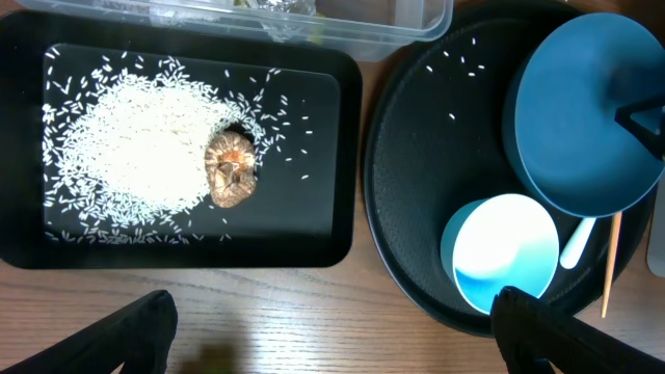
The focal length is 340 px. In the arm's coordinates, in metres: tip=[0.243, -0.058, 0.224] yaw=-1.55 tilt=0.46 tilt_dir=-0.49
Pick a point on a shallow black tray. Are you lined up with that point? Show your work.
Shallow black tray: at (289, 228)
Spot straight below the gripper: (276, 208)
Offset right in the image ~ 0.012 m
Offset up in the image ~ -0.019 m
Image right, in the arm's axes = (cos(yaw), sin(yaw)) = (cos(-1.55), sin(-1.55)) = (0.021, -1.000)
Image up, in the arm's axes = (-sin(yaw), cos(yaw)) = (1.000, 0.021)
Move = offset right * image right + offset up * image up = 0.012 * (0.021, -1.000) + (-0.019) * (1.000, 0.021) = (-0.019, -0.012) m
Goal = tip + move = (0.243, -0.058) + (-0.019, -0.012) = (0.224, -0.070) m
Length of the move = sqrt((-0.019)**2 + (-0.012)**2) = 0.022 m
Lined up (within 0.02 m)? 0.022 >= 0.02, so no
